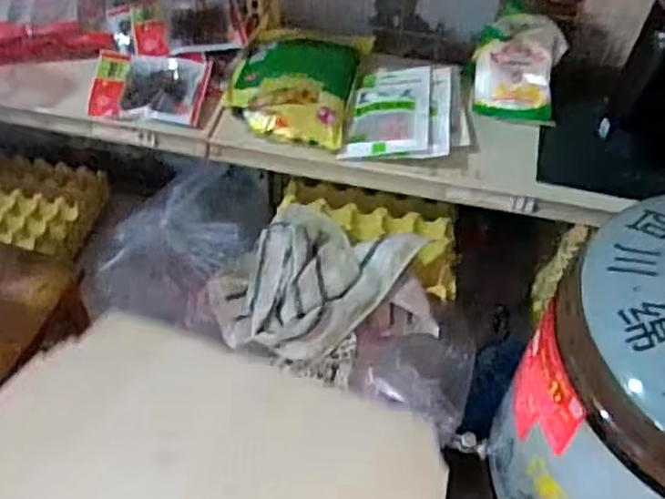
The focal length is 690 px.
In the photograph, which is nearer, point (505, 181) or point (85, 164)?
point (505, 181)

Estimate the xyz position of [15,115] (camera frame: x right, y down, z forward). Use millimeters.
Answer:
(-519, -220, 1126)

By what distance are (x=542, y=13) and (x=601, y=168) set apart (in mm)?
283

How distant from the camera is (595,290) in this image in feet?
2.267

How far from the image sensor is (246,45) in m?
1.132

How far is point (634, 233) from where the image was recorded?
730 mm

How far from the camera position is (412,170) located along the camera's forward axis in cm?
100.0

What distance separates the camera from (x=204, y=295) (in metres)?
1.006

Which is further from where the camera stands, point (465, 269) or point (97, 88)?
point (465, 269)

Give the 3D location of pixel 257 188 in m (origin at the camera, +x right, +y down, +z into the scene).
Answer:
(-0.160, -0.131, 1.466)

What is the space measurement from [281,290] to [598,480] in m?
0.456

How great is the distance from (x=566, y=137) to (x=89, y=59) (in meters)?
0.755

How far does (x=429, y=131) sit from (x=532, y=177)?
0.166 metres

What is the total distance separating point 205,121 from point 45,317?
0.381 meters

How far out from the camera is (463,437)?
3.277 feet

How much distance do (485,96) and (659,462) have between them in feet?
2.036

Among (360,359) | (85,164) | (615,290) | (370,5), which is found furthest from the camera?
(85,164)

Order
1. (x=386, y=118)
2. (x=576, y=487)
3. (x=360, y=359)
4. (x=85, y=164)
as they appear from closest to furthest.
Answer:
(x=576, y=487) < (x=360, y=359) < (x=386, y=118) < (x=85, y=164)

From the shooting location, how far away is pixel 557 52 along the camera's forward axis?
3.488ft

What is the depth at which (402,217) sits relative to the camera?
109.4 centimetres

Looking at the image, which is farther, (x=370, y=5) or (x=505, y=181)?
(x=370, y=5)

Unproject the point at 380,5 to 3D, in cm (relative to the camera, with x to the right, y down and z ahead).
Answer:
(8.1, -41.4, 116.9)

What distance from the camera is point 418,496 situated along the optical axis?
592mm
